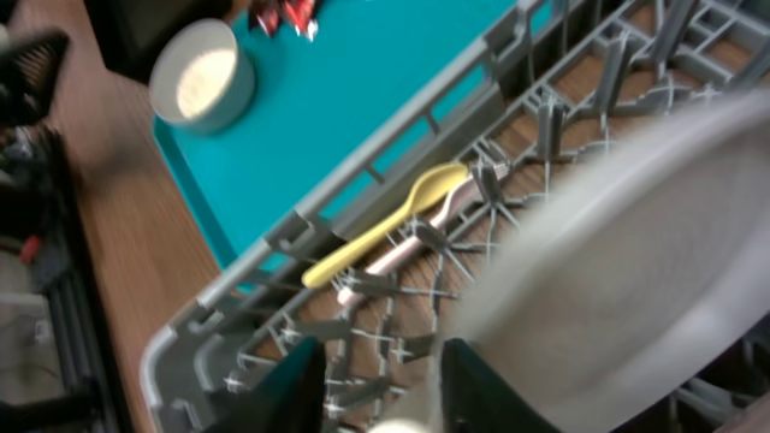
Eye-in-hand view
Prompt: Approach-axis distance from fingertips to the grey rack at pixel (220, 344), please. Give it in mm.
Response: 172 mm

Prompt: tcp to the pale utensil at pixel (439, 179) along the approach axis, how far
Give it in mm.
Response: 209 mm

Prompt: How far apart sideways are the gripper tips and the pale utensil at pixel (439, 179), and in what direction, in mm?
Response: right 43 mm

Prompt: Say whether the arm needs to shift left or right to align with the grey rack.
Response: left

